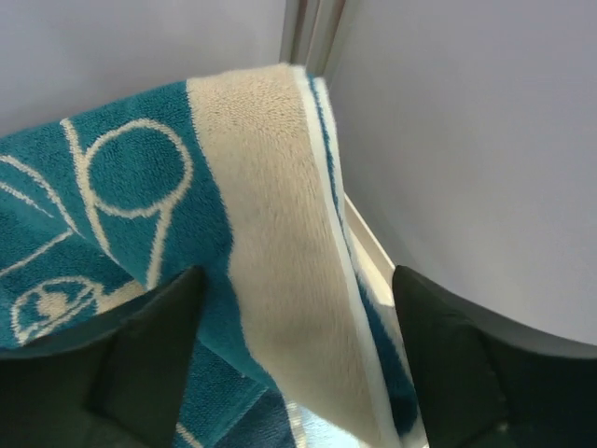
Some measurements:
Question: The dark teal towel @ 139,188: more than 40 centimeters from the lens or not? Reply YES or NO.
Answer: NO

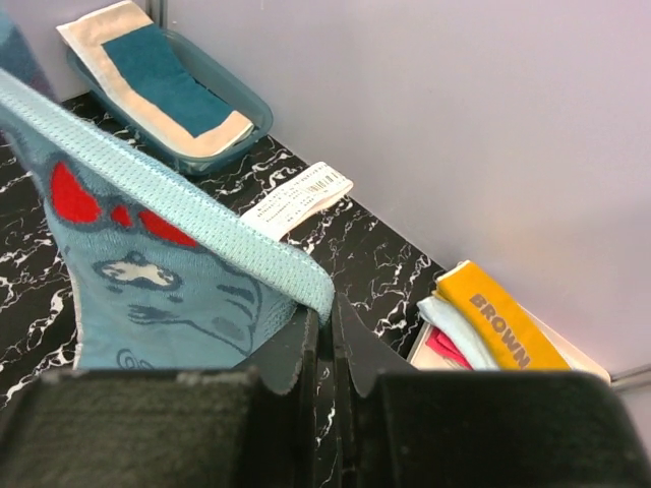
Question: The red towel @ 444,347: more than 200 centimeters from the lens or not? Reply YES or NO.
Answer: NO

